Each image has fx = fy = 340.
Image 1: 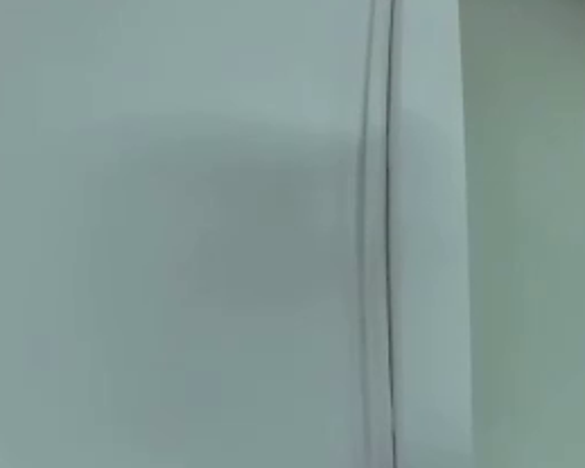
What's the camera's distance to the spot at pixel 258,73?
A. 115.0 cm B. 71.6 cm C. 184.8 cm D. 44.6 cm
D
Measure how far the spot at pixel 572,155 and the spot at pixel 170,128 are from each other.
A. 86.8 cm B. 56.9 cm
A
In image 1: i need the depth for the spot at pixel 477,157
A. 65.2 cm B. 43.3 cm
A
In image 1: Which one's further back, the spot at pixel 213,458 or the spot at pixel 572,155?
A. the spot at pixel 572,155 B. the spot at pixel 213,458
A
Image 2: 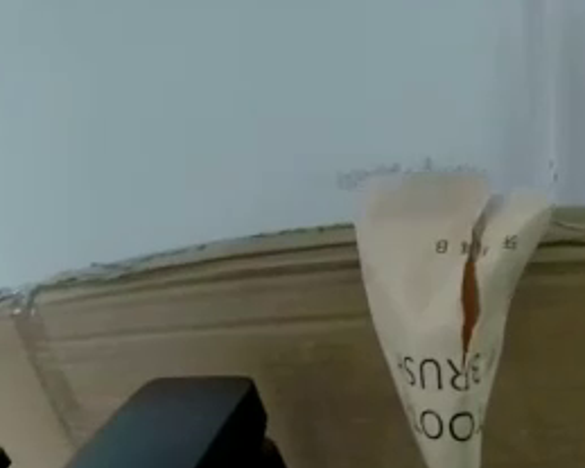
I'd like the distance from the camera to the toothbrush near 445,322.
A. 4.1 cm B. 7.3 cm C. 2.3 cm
B
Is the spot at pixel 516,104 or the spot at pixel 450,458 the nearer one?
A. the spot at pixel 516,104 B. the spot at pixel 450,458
B
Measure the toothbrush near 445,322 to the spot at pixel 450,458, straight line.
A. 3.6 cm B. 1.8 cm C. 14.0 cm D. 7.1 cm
A
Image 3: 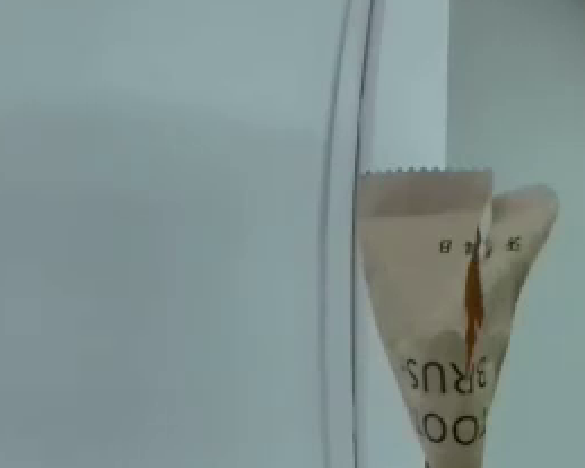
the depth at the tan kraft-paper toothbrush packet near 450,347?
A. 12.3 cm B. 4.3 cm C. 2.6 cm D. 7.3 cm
D
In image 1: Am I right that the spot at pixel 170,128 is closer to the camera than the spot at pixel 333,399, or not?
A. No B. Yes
A
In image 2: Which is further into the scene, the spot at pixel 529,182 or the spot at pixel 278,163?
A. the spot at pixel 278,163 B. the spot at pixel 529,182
A
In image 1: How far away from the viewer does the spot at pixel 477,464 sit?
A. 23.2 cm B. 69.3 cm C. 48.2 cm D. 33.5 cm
C
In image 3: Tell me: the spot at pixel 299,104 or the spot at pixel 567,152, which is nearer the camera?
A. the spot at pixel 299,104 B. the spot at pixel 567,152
A
